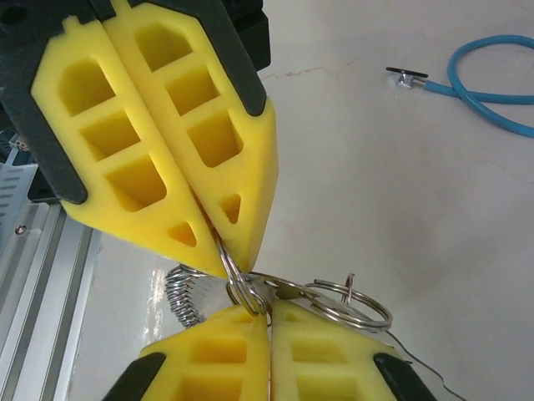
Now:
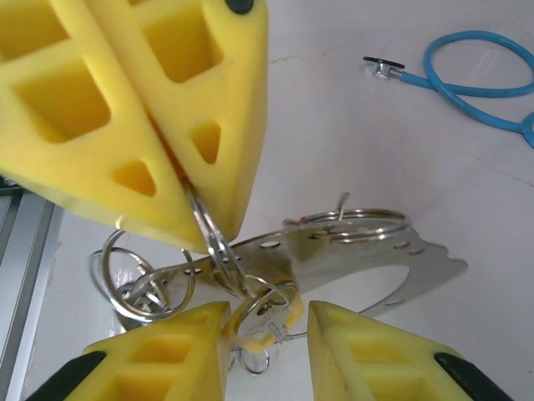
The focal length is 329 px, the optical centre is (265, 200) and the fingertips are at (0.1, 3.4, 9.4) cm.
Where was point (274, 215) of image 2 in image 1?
[293, 223]
